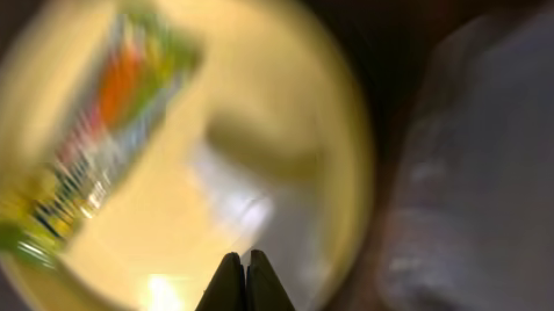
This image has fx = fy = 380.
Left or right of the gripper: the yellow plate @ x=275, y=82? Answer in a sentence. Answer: To bring the tool in line with the yellow plate, nudge it right.
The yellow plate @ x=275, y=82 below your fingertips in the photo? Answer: No.
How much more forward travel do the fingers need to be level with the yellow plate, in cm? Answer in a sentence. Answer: Moving straight along its axis, the tool tip reaches the level of the yellow plate after 10.5 cm.
